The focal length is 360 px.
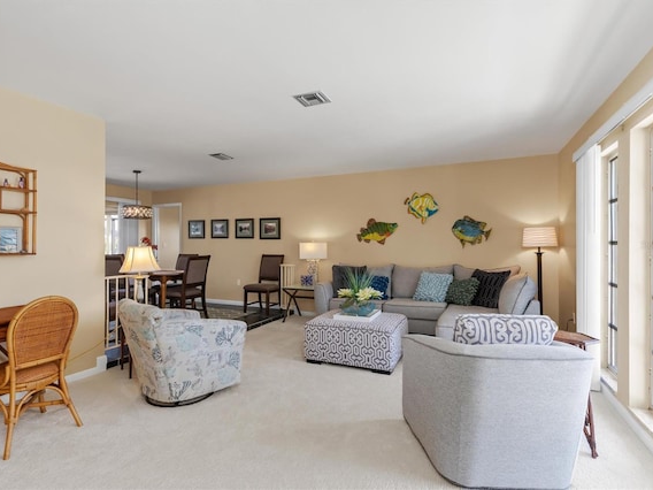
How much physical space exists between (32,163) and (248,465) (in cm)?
306

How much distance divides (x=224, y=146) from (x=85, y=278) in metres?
2.24

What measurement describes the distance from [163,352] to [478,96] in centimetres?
330

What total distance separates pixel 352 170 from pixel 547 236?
3036 millimetres

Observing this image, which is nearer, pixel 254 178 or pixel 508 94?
pixel 508 94

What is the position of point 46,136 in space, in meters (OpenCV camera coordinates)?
(-2.52, -0.98, 3.11)

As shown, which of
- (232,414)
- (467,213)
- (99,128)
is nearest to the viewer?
(232,414)

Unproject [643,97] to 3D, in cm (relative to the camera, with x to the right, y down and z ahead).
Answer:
(193, -90, 224)

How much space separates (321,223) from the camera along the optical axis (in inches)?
258

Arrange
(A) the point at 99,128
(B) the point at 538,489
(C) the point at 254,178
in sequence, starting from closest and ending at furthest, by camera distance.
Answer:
(B) the point at 538,489 < (A) the point at 99,128 < (C) the point at 254,178

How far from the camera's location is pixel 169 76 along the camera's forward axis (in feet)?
8.72

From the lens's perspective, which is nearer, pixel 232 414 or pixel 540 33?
pixel 540 33

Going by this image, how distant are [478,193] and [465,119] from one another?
83.9 inches

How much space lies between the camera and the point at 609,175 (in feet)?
11.3

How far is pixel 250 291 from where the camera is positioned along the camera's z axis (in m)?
6.13

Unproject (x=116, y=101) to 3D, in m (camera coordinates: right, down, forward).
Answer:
(-1.88, -1.28, 3.12)

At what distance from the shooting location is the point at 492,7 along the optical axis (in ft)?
6.33

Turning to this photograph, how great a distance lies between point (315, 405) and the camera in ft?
9.29

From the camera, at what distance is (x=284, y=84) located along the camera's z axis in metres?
2.81

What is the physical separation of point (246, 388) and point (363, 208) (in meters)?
3.87

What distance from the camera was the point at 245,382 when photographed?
3266mm

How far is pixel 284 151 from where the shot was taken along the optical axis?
15.8ft

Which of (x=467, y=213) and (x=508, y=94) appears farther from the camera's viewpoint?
(x=467, y=213)
